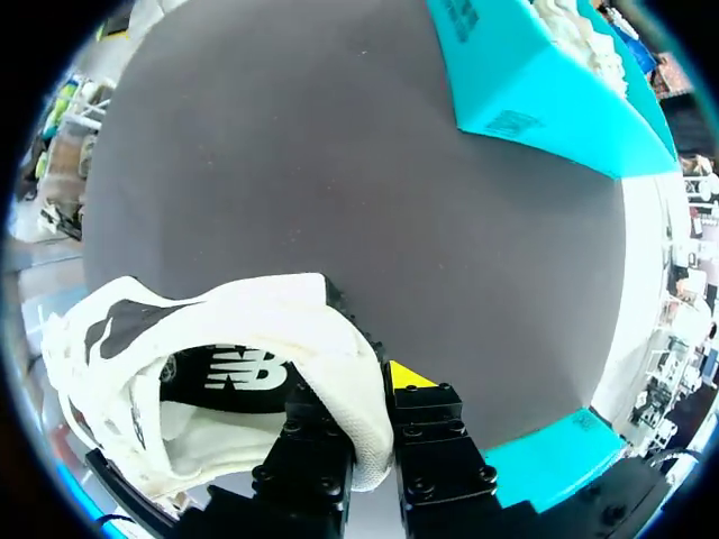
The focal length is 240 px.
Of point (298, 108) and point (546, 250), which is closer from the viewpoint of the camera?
point (298, 108)

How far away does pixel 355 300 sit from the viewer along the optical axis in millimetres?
207

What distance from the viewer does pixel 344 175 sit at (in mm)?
189

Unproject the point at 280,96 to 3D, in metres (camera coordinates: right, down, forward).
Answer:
(-0.094, -0.179, 0.170)

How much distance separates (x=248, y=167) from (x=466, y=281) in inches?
9.09

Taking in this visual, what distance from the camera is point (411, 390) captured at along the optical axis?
87 mm

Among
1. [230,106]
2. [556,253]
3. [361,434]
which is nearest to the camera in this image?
[361,434]

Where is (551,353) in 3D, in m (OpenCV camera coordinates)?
(0.228, 0.100, 0.232)

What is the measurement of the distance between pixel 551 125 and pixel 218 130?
0.320 metres

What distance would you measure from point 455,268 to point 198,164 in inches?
11.13

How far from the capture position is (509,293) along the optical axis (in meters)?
0.214

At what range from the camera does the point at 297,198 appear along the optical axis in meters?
0.190

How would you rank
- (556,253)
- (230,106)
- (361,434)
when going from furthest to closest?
(556,253), (230,106), (361,434)

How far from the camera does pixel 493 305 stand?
215 millimetres

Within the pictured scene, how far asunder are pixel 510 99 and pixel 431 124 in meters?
0.085

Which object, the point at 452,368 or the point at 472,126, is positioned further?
the point at 452,368

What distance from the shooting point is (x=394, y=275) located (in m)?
0.205

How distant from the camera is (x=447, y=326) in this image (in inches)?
8.49

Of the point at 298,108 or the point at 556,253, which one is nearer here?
the point at 298,108

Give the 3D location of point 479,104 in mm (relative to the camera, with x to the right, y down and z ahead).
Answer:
(84, -138, 140)

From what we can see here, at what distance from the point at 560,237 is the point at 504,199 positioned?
3.57 inches

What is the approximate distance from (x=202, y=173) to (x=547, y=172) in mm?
372

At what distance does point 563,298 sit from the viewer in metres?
0.221
